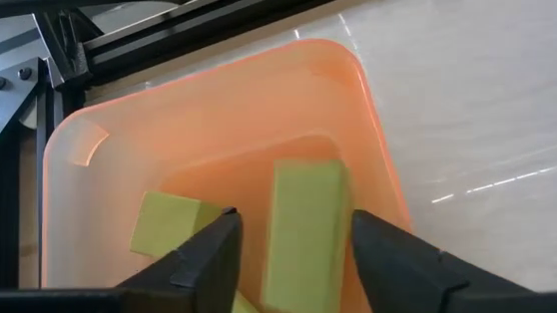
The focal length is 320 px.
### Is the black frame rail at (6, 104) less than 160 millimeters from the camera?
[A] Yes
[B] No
[B]

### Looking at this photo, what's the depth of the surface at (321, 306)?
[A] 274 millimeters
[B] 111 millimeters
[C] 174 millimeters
[B]

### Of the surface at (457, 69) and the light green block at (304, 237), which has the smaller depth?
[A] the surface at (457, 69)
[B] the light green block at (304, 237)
[B]

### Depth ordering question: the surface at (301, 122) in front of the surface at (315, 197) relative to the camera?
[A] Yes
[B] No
[B]

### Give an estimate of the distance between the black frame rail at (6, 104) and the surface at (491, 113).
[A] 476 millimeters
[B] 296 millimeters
[B]

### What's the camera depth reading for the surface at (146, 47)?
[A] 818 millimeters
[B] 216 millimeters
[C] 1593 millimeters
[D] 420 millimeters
[B]

